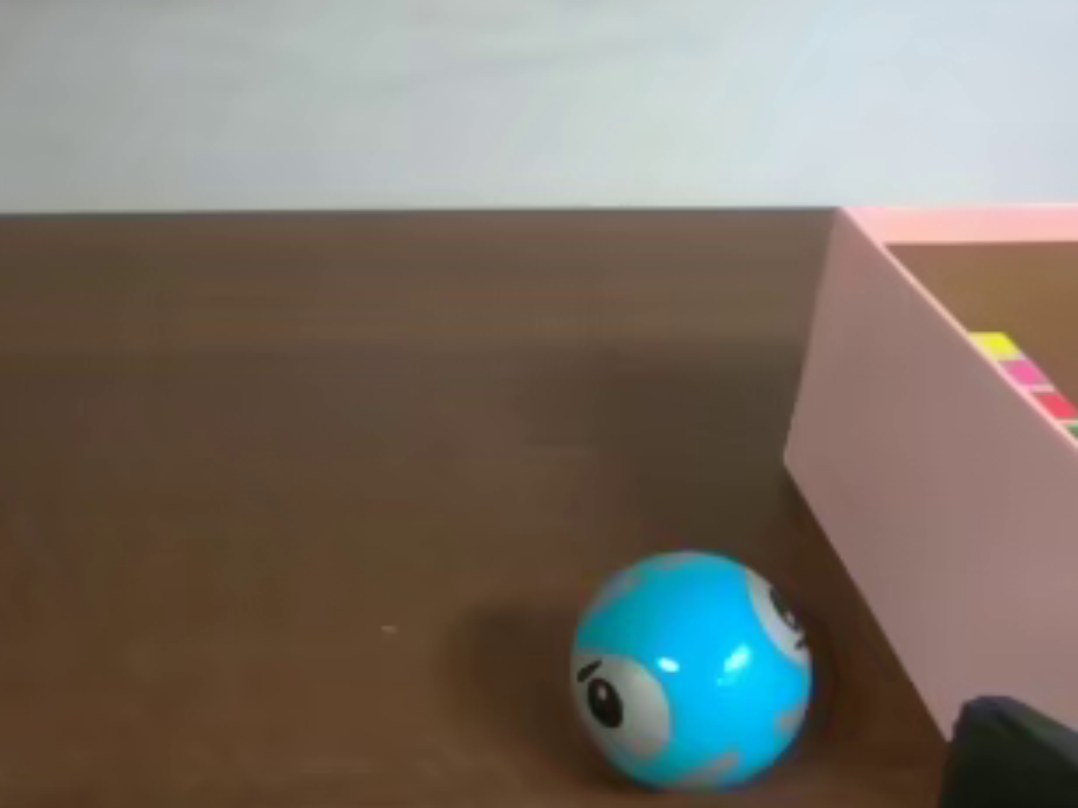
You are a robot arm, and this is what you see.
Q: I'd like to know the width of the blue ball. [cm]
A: About 5.6 cm across.
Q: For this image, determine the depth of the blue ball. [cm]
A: The blue ball sits about 26.4 cm away.
